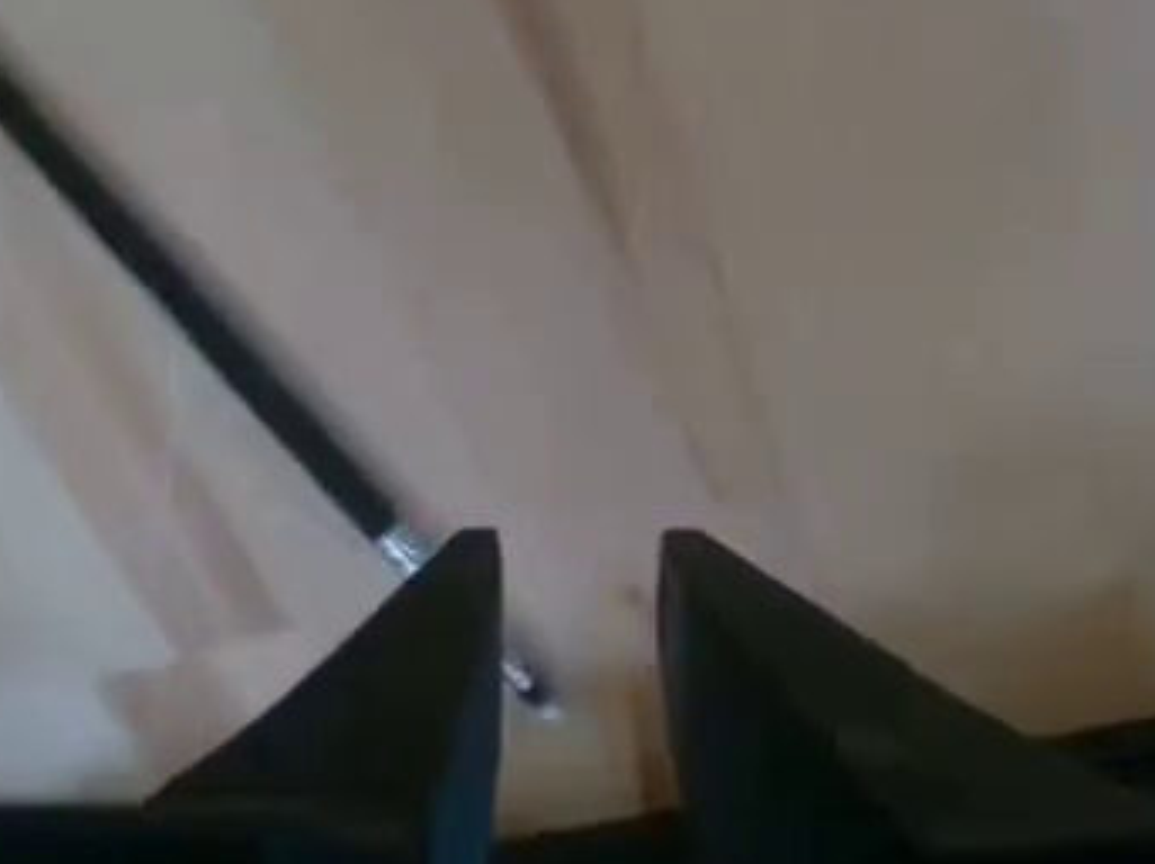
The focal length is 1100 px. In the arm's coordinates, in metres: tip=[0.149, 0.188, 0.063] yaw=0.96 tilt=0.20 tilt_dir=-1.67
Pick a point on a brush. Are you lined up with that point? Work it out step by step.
Brush: at (200, 322)
Spot straight below the gripper: (633, 322)
Error right in the image ≈ -0.071 m
Error up in the image ≈ -0.003 m
Image right, in the arm's axes = (cos(yaw), sin(yaw)) = (cos(0.96), sin(0.96)) = (0.574, 0.819)
Image up, in the arm's axes = (-sin(yaw), cos(yaw)) = (-0.819, 0.574)
Move = error right × image right + error up × image up = -0.071 × (0.574, 0.819) + (-0.003) × (-0.819, 0.574) = (-0.038, -0.060) m
New position = tip + move = (0.149, 0.188) + (-0.038, -0.060) = (0.111, 0.128) m
Distance to move = √((-0.038)² + (-0.060)²) = 0.071 m
Lined up (within 0.02 m)? 0.071 ≥ 0.02, so no
